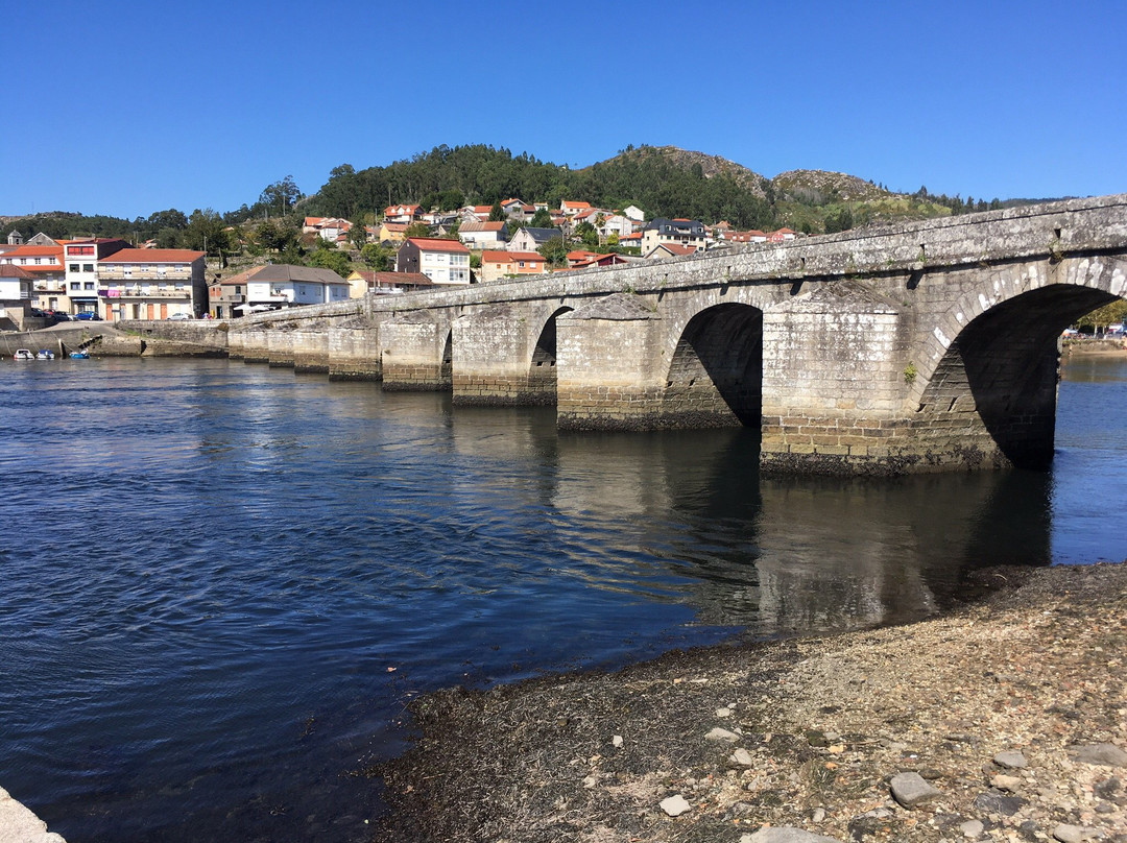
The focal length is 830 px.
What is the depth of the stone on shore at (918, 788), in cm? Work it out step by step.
Edges: (891, 792), (940, 792)
Real span: about 30.5 cm
Span in pixels = 940 - 891 = 49 px
Distance = focal length * real span / span in pixels = 830 * 30.5 / 49 = 516.6 cm
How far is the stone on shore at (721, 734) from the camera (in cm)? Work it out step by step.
Edges: (705, 734), (739, 736)
Real span: about 26.1 cm
Span in pixels = sqrt((739 - 705)^2 + (736 - 734)^2) = 34 px
Distance = focal length * real span / span in pixels = 830 * 26.1 / 34 = 637.1 cm
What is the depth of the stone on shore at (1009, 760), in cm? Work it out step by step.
Edges: (992, 759), (1026, 759)
Real span: about 21.8 cm
Span in pixels = 1026 - 992 = 34 px
Distance = focal length * real span / span in pixels = 830 * 21.8 / 34 = 532.2 cm
